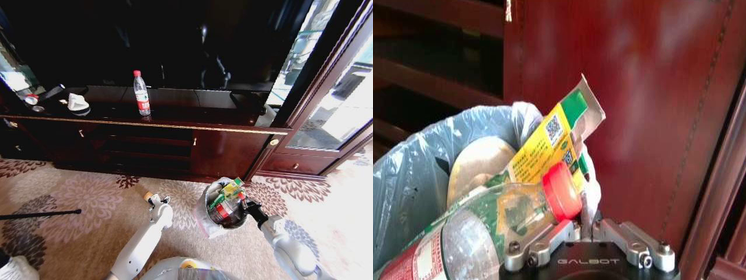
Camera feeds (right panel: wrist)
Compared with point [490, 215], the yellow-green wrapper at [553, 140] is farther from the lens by 0.057m.
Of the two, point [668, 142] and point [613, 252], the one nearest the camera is point [613, 252].
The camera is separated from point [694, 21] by 0.351m.
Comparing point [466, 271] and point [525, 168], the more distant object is point [525, 168].
